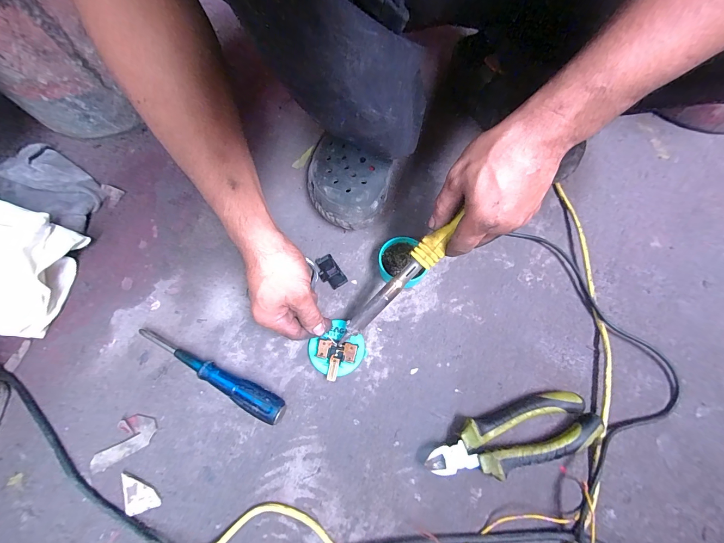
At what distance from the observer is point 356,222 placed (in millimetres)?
399

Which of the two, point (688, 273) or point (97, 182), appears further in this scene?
point (97, 182)

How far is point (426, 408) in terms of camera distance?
34.3 cm

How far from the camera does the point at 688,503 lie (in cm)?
30.7

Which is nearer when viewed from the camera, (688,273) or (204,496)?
(204,496)

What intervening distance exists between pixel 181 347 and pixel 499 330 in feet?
1.242

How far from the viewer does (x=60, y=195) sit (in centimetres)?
44.9

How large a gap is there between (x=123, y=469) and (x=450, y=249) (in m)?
0.408

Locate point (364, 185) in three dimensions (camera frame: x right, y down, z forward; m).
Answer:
(0.004, -0.107, 0.389)

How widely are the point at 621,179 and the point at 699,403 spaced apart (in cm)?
30.0

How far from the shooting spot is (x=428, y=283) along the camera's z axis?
0.398 m

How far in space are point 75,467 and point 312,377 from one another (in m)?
0.257

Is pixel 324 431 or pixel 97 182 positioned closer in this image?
pixel 324 431

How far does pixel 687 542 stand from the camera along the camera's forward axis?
29.6cm

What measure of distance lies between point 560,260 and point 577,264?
0.067 feet

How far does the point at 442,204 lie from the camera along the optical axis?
293 millimetres

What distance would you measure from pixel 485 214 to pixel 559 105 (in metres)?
0.089

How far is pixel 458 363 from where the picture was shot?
0.360 metres

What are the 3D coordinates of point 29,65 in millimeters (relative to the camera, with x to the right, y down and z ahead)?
(-402, -249, 376)

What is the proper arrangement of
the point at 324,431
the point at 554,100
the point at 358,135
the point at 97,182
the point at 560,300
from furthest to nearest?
the point at 97,182 > the point at 560,300 > the point at 324,431 > the point at 358,135 > the point at 554,100

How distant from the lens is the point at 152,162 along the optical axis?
0.481 m

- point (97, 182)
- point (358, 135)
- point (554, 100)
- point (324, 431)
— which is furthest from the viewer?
point (97, 182)

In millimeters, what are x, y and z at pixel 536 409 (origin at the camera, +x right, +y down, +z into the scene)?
(181, 143, 322)
